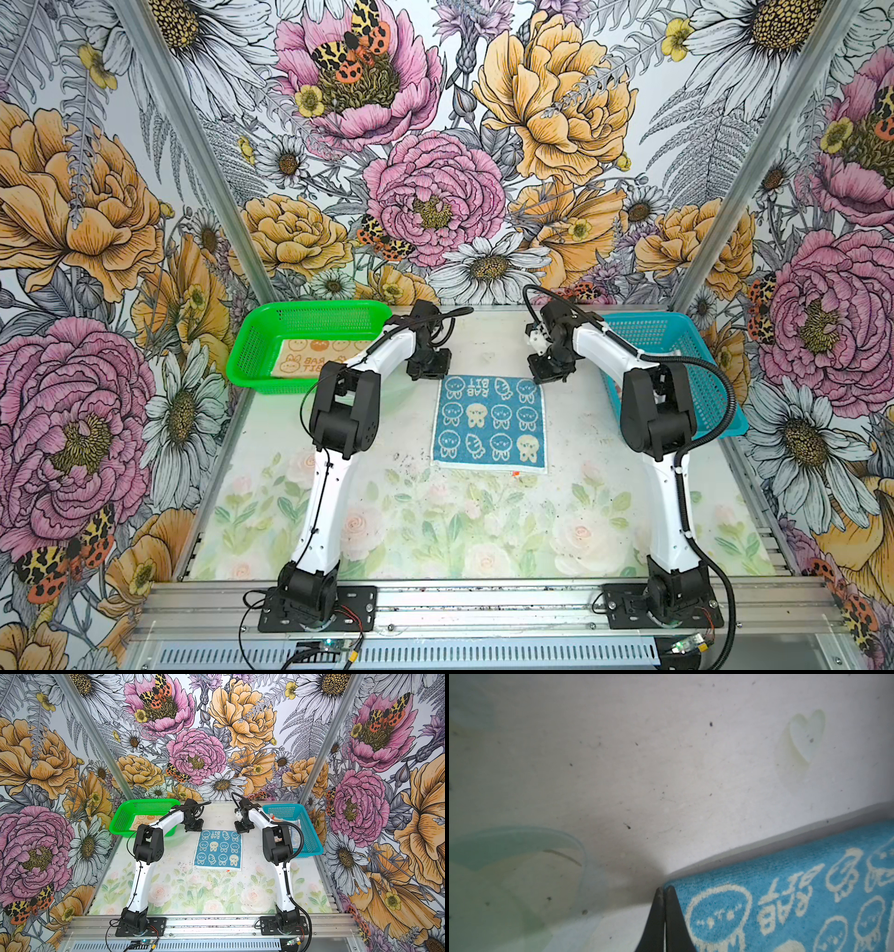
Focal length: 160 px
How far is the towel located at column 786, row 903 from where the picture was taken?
Approximately 122 millimeters.

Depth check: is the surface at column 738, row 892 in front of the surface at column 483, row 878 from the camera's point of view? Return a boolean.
False

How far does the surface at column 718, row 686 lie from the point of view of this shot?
The camera is 87 millimeters from the surface at column 718, row 686.

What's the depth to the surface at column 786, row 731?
Its depth is about 105 millimeters.

